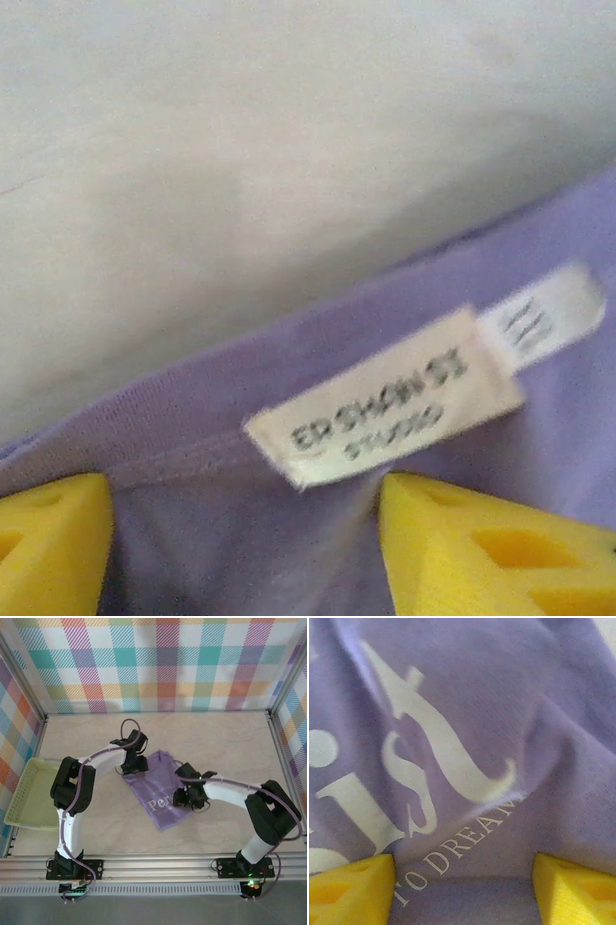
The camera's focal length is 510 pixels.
Figure out whether the collar label located at (385, 410) lies left or right of the hand.
right
